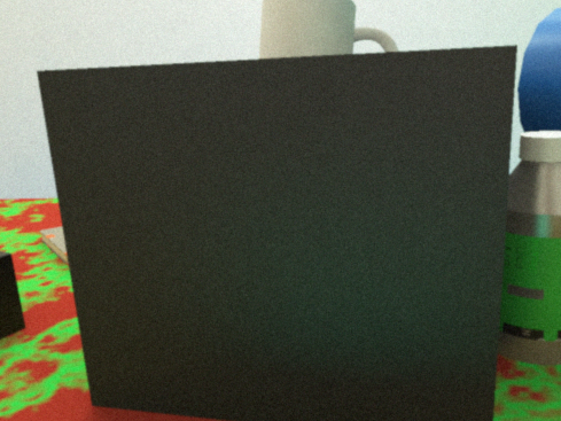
the spot at (300, 260) distance to camera - 24.1 centimetres
the bottle at (548, 252) depth from viewpoint - 29.1 centimetres
camera-to-spot at (444, 311) distance - 23.0 centimetres
the spot at (2, 380) distance to camera - 32.3 centimetres
farthest of the spot at (73, 358) and the spot at (446, 382) - The spot at (73, 358)
distance camera to the spot at (516, 263) - 30.1 centimetres
depth to the spot at (359, 286) - 23.7 centimetres
line length the spot at (73, 358) to the bottle at (548, 252) - 28.5 centimetres
